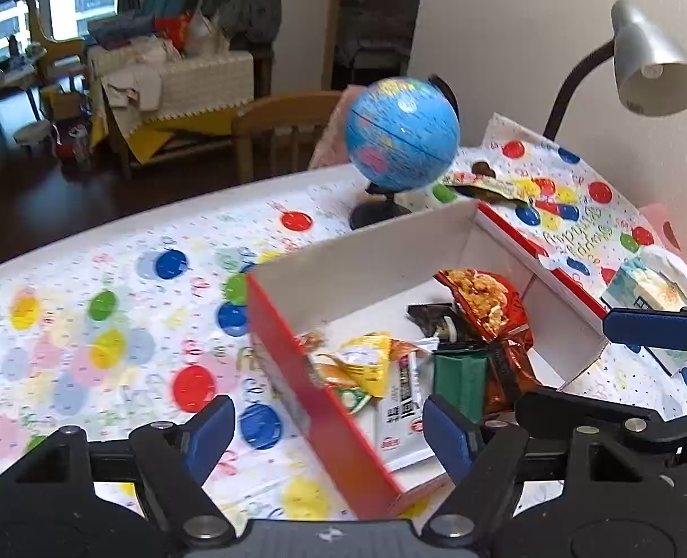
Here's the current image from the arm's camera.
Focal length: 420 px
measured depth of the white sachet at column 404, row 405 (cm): 34
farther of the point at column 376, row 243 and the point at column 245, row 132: point at column 245, row 132
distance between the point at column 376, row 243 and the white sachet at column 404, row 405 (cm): 16
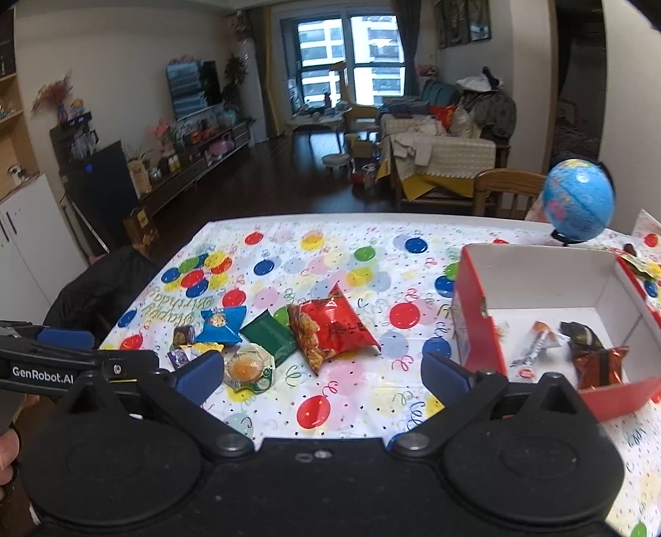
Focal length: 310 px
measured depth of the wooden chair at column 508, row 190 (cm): 80
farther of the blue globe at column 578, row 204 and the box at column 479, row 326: blue globe
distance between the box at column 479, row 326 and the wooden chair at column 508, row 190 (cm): 73
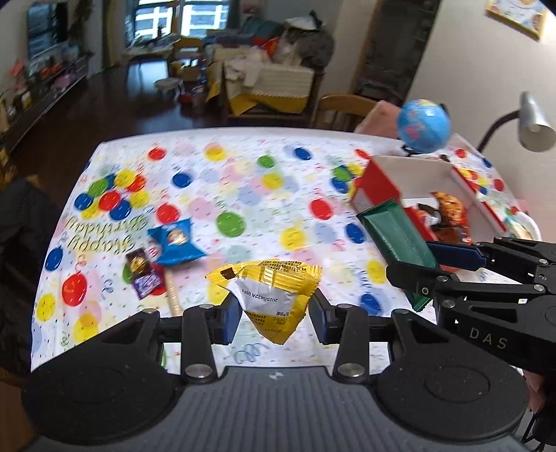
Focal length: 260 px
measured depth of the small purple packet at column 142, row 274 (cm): 31
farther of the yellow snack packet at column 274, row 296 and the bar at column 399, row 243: bar
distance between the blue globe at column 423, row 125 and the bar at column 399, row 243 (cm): 47
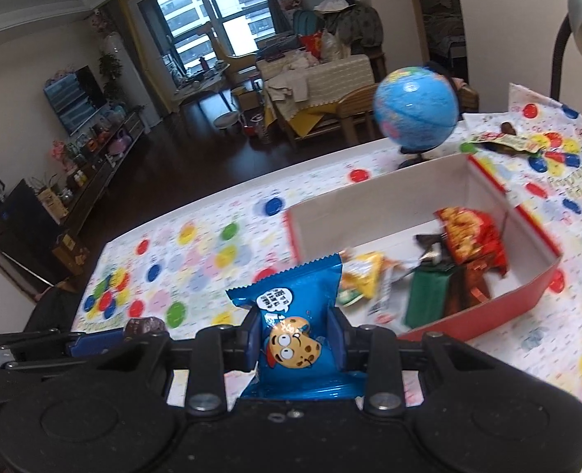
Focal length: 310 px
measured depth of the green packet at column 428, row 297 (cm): 33
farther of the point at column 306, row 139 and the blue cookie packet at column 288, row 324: point at column 306, row 139
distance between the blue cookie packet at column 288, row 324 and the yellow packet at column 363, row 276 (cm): 26
